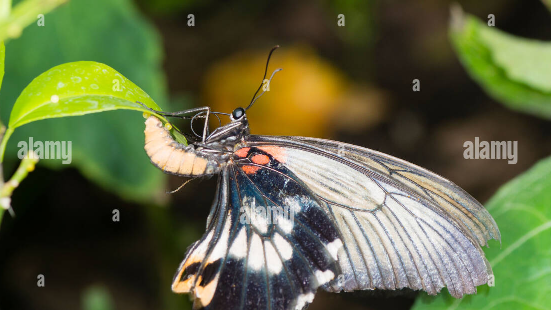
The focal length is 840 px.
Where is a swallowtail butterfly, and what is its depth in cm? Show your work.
Pixel: (307, 232)
Endpoints: (187, 250), (497, 229)
Apparent span = √((497 - 187)² + (250 - 229)²) = 311 px
Physical span ≈ 8.6 cm
Distance = focal length · physical span / apparent span = 840 · 8.6 / 311 = 23.2 cm
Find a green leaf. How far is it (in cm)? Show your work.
Pixel: (77, 93)
Endpoints: (14, 104), (139, 87)
Apparent span = √((139 - 14)² + (104 - 87)²) = 126 px
Physical span ≈ 2.7 cm
Distance = focal length · physical span / apparent span = 840 · 2.7 / 126 = 18.0 cm
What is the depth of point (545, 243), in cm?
23.7
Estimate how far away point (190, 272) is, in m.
0.232
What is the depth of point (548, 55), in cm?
29.0
